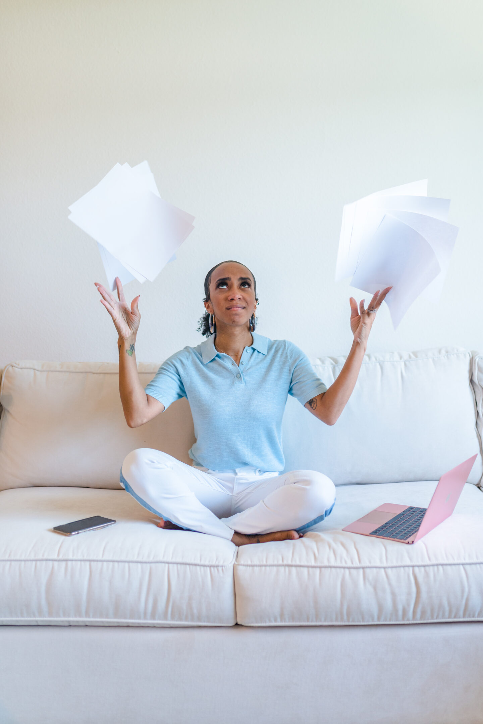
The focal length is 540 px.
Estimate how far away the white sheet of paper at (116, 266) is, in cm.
154.9
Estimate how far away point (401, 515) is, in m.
1.337
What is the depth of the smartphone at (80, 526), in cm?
136.8
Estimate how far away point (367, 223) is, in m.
1.477
